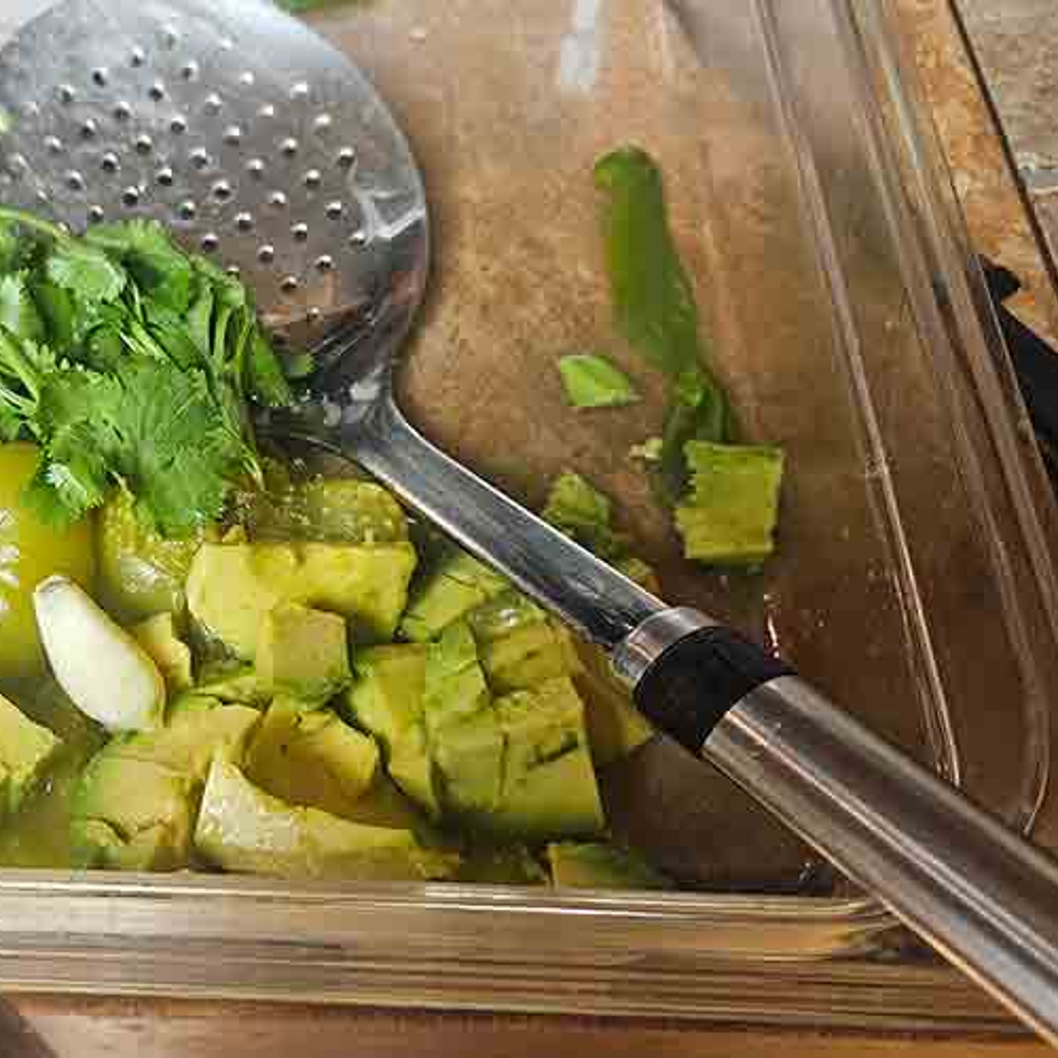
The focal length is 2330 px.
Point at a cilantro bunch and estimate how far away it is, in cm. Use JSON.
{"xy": [53, 341], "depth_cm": 46.5}
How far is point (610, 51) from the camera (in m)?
0.555
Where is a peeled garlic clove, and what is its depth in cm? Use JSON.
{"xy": [96, 659], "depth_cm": 42.9}
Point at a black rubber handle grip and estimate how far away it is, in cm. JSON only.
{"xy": [703, 682], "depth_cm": 37.2}
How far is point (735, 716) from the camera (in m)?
0.362
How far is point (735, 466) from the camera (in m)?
0.480
